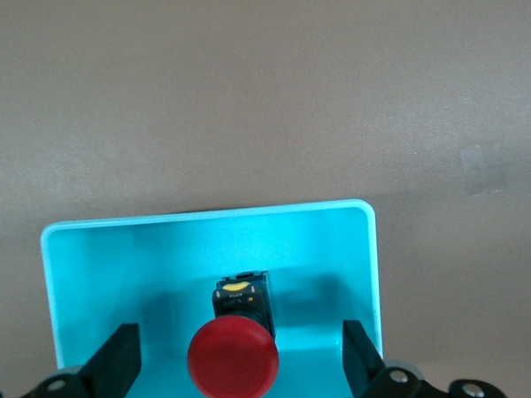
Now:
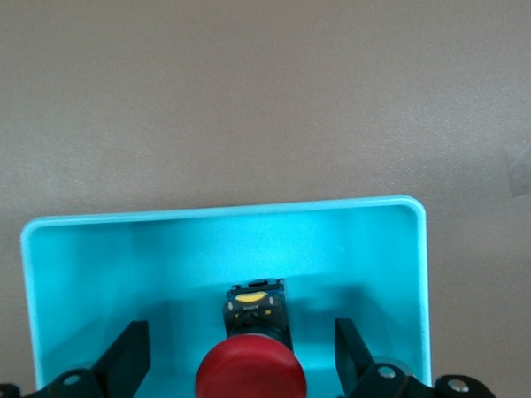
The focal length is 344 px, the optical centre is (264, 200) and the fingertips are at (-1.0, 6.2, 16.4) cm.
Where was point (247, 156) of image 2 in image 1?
[233, 163]
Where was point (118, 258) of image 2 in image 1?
[121, 255]
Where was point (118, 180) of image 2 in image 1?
[119, 187]
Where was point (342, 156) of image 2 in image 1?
[317, 161]
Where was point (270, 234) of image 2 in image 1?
[254, 233]
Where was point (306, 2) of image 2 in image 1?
[283, 25]
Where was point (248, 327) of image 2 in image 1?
[232, 311]
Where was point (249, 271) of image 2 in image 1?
[236, 265]
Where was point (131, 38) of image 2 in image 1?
[127, 60]
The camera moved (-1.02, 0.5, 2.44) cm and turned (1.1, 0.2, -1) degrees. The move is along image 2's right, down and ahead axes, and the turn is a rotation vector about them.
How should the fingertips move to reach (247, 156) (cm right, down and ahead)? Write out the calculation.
Same point in image 1: (233, 163)
Lens distortion: small
Without the rotation = (233, 163) rotated by (-1.1, -0.2, 1) degrees = (232, 169)
Disparity in x = 232 - 247 = -15 px
Pixels from centre = 232 - 264 = -32 px
Depth = (focal length · move right - pixels from centre · move ahead) / disparity = (344 · (-1.02) - (-32) · 2.44) / (-15) = (-350.88 - (-78.08)) / (-15) = -272.8 / (-15) = 18.2 cm
Right of the camera = (x - centre x) · depth / focal length = (247 - 264) · 18.2 / 344 = -0.9 cm
Down from the camera = (y - centre y) · depth / focal length = (156 - 200) · 18.2 / 344 = -2.3 cm
Offset = (right, down, depth) - fingertips = (-0.9, -2.3, 18.2) - (-1.0, 6.2, 16.4) = (0.1, -8.5, 1.8) cm
Between the fingers? no
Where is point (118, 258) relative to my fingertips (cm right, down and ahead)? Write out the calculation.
Same point in image 1: (121, 255)
Lens distortion: small
Without the rotation = (121, 255) rotated by (-1.1, -0.2, 1) degrees = (118, 259)
Disparity in y = 259 - 258 = 1 px, too small to triangulate
Estimated depth ≈ 17.8 cm
Right of the camera = (x - centre x) · depth / focal length = (118 - 264) · 17.8 / 344 = -7.6 cm
Down from the camera = (y - centre y) · depth / focal length = (258 - 200) · 17.8 / 344 = 3.0 cm
Offset = (right, down, depth) - fingertips = (-7.6, 3.0, 17.8) - (-1.0, 6.2, 16.4) = (-6.6, -3.2, 1.4) cm
Between the fingers? no
